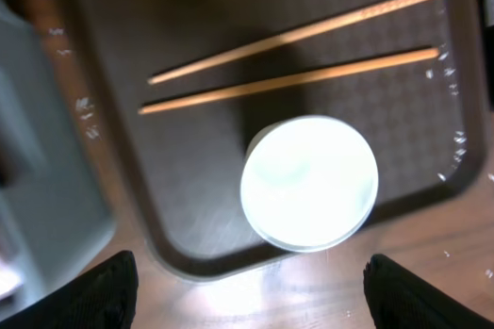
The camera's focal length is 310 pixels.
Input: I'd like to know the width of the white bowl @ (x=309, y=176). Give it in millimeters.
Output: It's about 78 millimeters across.
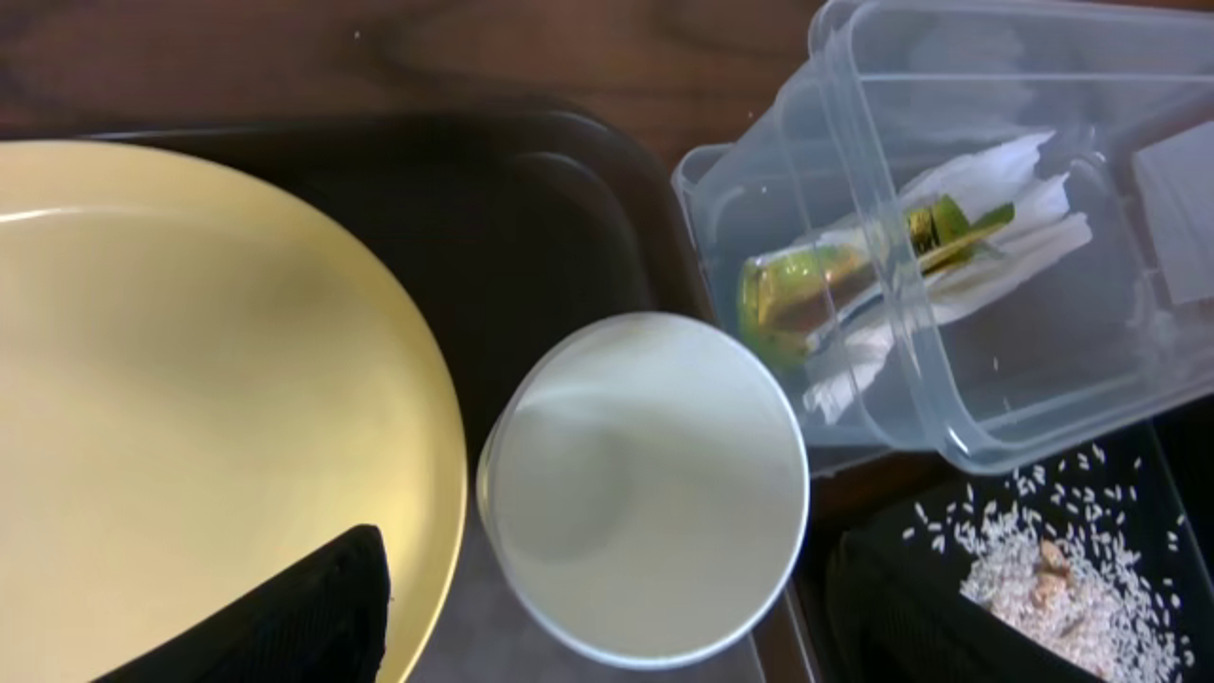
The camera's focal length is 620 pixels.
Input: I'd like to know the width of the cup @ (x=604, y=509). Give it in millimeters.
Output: It's about 74 millimeters across.
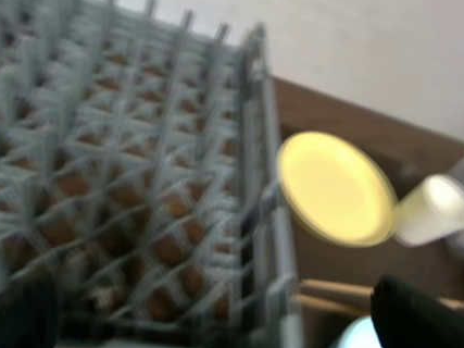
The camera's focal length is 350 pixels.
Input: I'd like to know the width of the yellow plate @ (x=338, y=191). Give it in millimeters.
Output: It's about 190 millimeters across.
